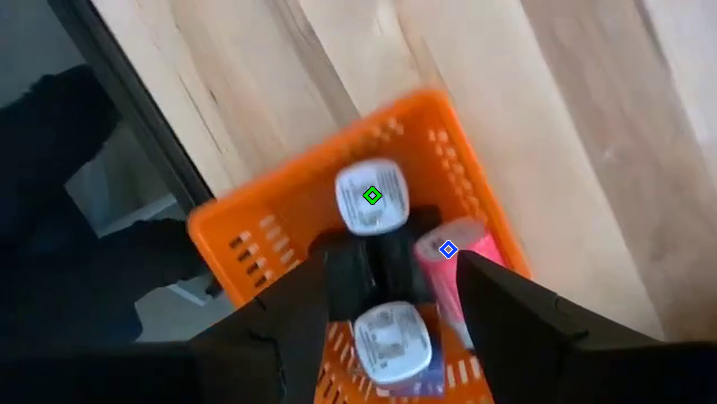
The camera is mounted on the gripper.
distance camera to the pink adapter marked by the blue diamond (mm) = 145
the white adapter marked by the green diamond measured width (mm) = 31
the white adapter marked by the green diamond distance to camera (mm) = 155
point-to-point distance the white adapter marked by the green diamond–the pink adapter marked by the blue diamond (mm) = 39
